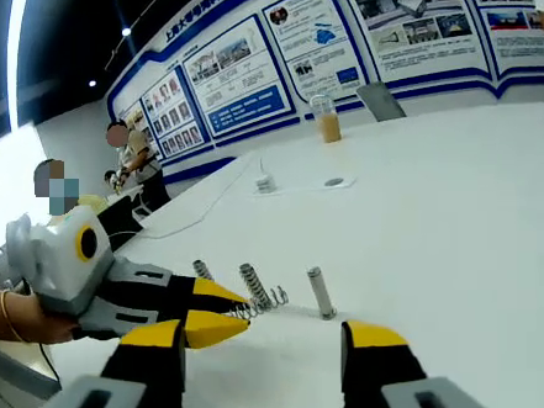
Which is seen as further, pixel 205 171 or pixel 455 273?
pixel 205 171

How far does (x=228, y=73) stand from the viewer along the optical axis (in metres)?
2.47

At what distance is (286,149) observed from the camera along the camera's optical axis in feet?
3.41

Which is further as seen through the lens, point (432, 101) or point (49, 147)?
point (49, 147)

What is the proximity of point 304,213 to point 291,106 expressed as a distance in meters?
2.12

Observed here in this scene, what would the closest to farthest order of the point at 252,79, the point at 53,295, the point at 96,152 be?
the point at 53,295
the point at 252,79
the point at 96,152

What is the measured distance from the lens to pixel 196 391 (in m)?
0.19

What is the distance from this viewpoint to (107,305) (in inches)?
6.20

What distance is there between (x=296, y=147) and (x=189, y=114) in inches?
98.64

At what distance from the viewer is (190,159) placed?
3501mm

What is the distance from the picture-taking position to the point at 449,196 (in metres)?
0.32

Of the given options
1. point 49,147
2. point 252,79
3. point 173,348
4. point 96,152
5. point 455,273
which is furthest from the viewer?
point 96,152

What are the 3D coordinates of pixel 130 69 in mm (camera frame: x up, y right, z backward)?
(2086, -2181, -3186)

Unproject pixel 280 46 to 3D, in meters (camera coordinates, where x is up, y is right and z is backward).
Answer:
(1.440, 0.088, -2.055)

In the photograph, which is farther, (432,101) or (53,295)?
(432,101)

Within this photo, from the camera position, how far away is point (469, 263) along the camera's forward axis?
0.668ft

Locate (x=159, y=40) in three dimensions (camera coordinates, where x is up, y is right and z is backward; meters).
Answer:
(2.134, -1.442, -2.646)

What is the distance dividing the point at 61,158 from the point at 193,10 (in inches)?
132.67

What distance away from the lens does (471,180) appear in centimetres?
33.0

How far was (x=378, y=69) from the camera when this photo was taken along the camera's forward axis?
1.77 metres

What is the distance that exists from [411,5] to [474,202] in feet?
6.51

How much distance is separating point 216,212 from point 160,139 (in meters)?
3.52

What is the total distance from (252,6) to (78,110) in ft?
12.54
